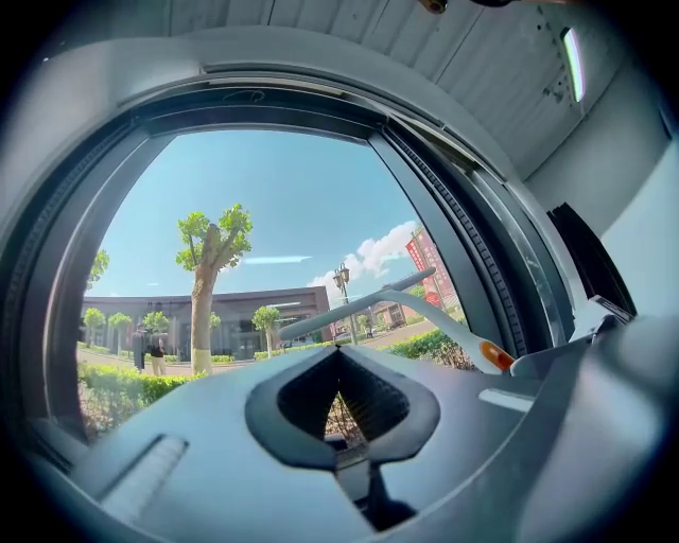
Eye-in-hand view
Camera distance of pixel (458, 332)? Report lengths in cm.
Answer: 10
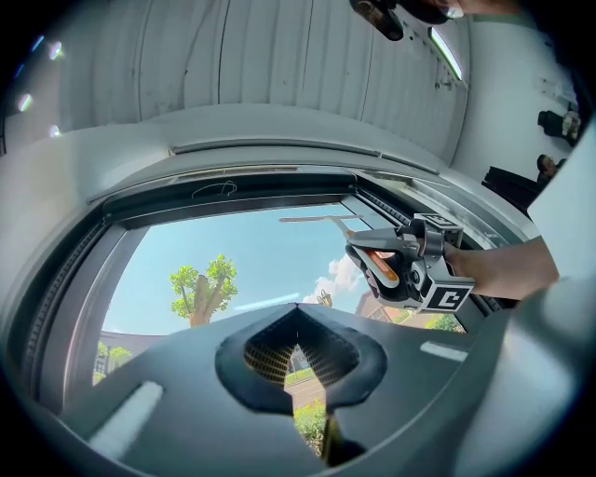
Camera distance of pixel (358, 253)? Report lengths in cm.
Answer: 20
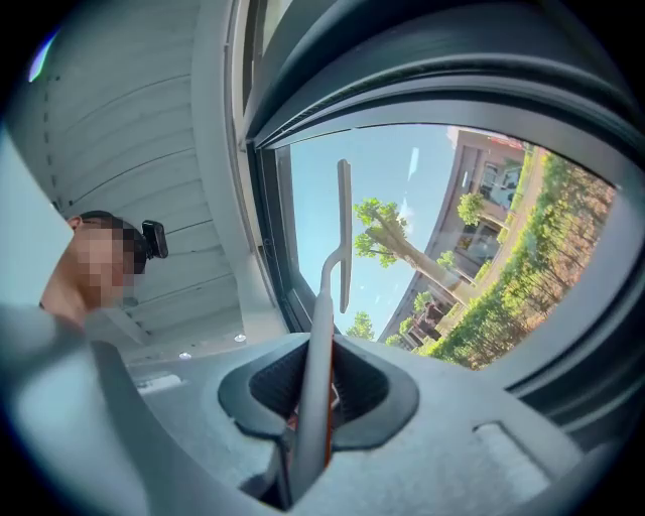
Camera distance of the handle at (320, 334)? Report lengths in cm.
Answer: 10
